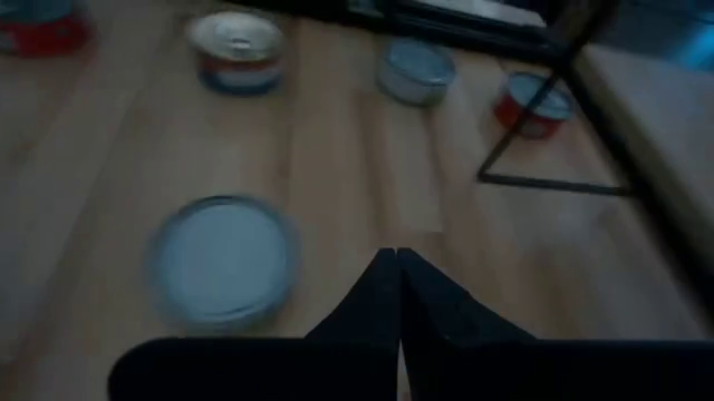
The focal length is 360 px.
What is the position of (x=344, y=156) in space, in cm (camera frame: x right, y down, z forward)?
(-1.5, -4.3, 33.2)

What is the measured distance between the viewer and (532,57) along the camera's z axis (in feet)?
1.697

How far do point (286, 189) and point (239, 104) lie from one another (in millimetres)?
108

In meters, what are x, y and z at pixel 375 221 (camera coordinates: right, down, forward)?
(0.012, 0.014, 0.298)

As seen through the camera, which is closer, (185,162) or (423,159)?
(185,162)

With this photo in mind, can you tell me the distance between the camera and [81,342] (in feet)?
0.660

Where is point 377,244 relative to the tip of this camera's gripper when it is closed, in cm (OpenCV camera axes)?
(0.2, 1.3, 17.6)

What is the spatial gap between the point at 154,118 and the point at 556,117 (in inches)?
15.69

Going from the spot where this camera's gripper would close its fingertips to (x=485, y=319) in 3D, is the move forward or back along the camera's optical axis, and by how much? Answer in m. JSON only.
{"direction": "back", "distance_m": 0.045}

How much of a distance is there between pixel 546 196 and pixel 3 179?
0.445 m

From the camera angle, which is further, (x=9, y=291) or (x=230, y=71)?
(x=230, y=71)

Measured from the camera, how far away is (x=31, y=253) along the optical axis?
0.729 feet

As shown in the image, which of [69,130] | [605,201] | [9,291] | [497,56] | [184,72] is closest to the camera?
[9,291]

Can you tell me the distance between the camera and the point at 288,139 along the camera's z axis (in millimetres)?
329

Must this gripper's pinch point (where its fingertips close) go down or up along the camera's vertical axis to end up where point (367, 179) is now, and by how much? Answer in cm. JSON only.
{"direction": "up", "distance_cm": 3.9}

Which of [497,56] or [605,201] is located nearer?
[605,201]

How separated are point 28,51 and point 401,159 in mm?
337

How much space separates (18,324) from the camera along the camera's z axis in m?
0.199

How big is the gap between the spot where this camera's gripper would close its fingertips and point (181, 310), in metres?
0.141

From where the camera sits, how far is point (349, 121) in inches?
14.22

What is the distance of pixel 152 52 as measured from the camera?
0.355 meters

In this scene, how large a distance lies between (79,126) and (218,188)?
123 mm

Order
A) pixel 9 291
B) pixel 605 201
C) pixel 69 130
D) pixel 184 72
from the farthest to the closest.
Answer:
1. pixel 605 201
2. pixel 184 72
3. pixel 69 130
4. pixel 9 291

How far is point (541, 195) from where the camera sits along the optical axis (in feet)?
1.195

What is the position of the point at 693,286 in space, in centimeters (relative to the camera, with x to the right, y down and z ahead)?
(31.1, 7.8, 33.9)

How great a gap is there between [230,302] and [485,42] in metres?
0.476

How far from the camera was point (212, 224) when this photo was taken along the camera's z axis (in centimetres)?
22.6
